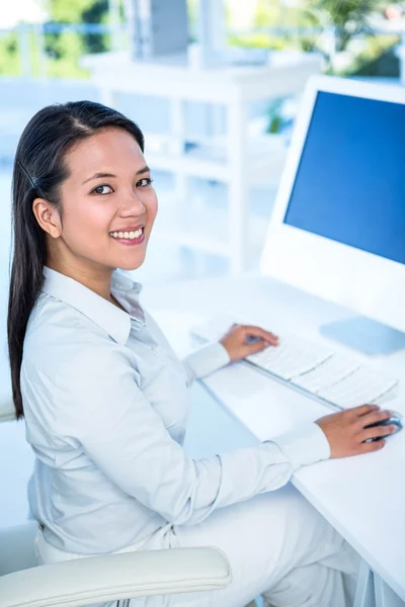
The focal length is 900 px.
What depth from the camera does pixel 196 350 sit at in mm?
1782

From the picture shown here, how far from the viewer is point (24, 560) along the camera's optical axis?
60.4 inches

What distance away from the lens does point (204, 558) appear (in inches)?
45.0

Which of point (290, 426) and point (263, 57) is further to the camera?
point (263, 57)

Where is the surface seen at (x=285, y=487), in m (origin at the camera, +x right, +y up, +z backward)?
(0.14, -0.31, -1.54)

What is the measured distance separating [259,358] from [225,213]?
2.24 meters

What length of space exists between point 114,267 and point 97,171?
0.17m

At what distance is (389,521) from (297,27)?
547cm

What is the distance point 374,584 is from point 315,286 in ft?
2.18

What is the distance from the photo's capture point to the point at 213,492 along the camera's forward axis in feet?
4.46

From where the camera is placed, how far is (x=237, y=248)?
3.47m

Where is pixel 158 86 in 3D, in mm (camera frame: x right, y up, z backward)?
(-171, 843, -3496)

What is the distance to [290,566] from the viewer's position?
4.86ft

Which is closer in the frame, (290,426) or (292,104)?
(290,426)

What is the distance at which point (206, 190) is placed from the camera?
19.5 feet

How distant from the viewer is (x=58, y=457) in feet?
4.43

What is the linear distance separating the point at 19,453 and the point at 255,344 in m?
0.58

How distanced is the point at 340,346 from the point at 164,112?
16.0 ft

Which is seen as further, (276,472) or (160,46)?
(160,46)

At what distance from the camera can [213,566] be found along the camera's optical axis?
1.13 metres

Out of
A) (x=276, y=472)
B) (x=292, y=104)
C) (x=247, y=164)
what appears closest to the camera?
(x=276, y=472)

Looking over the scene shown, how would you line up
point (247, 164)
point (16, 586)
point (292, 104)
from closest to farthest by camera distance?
point (16, 586), point (247, 164), point (292, 104)

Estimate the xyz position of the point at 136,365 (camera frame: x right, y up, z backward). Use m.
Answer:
(-0.10, -0.10, -1.40)
